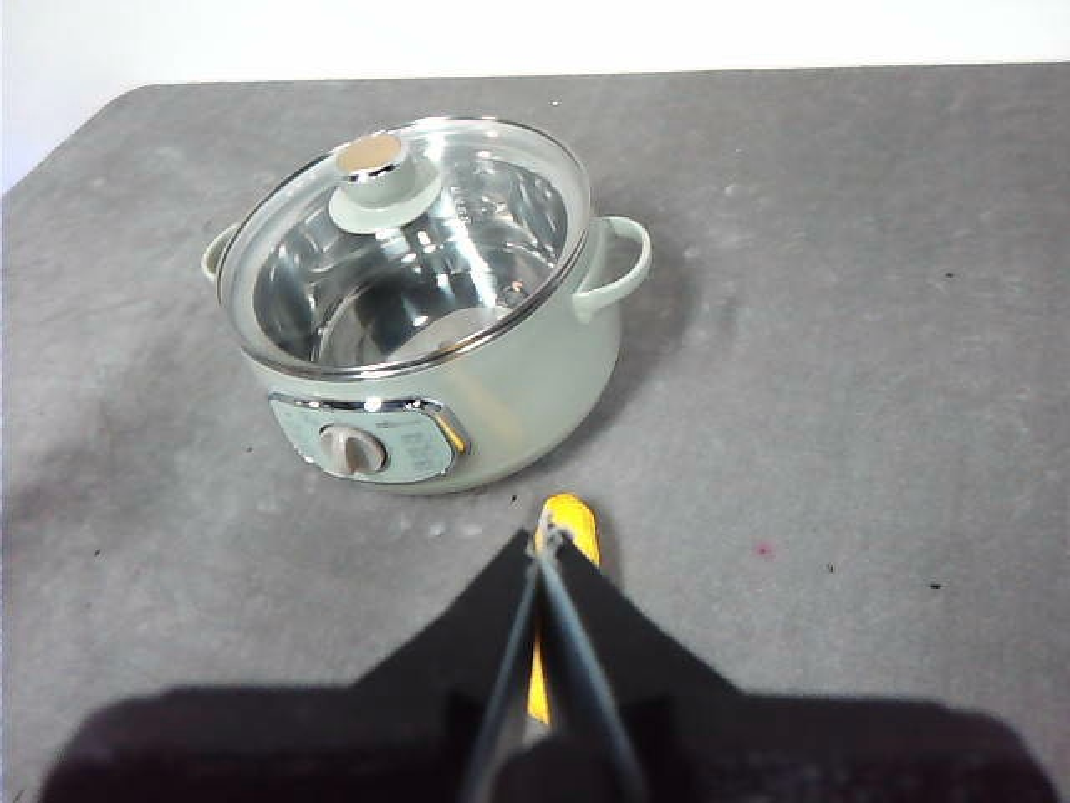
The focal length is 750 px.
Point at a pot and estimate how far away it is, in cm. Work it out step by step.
Position in the image: (517, 392)
Opposite edges: (362, 135), (532, 461)
Apparent span = √((532 − 362)² + (461 − 135)²) = 368 px
Actual span ≈ 21.9 cm
Depth = focal length × actual span / apparent span = 750 × 21.9 / 368 = 44.6 cm
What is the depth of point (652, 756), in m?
0.064
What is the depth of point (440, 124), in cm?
51.5
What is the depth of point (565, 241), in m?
0.437
